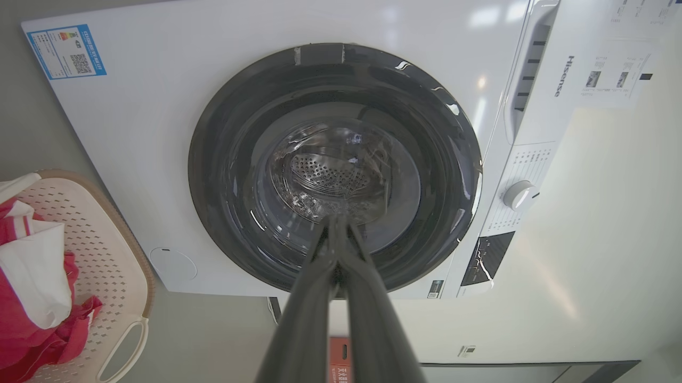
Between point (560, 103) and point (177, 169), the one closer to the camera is point (560, 103).
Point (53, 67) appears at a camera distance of 38.8 cm.
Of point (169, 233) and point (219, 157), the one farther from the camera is point (169, 233).
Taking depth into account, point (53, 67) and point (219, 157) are 29.9 cm apart.
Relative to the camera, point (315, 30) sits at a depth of 34.2 cm.
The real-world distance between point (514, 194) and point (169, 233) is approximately 69.5 cm.
